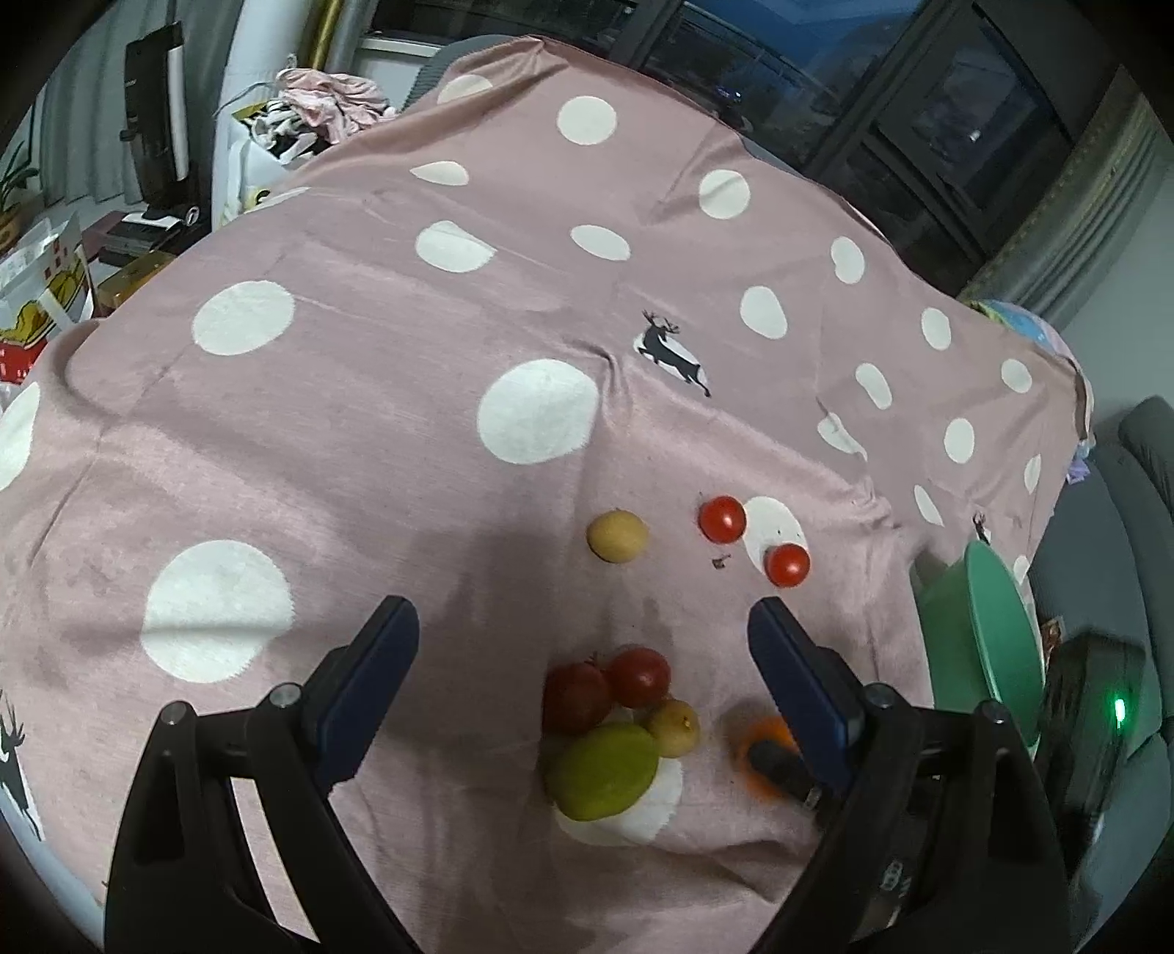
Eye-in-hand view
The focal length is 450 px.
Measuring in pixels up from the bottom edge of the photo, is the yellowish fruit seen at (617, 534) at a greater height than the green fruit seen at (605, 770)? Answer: yes
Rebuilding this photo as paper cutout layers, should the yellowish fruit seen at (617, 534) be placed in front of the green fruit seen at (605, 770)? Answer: no
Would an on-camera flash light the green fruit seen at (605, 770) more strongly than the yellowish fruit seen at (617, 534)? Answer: yes
